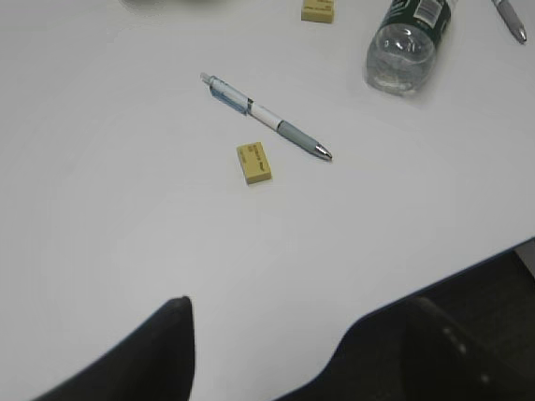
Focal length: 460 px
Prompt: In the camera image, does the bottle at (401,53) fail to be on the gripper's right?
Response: No.

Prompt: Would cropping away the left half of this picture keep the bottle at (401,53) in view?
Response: Yes.

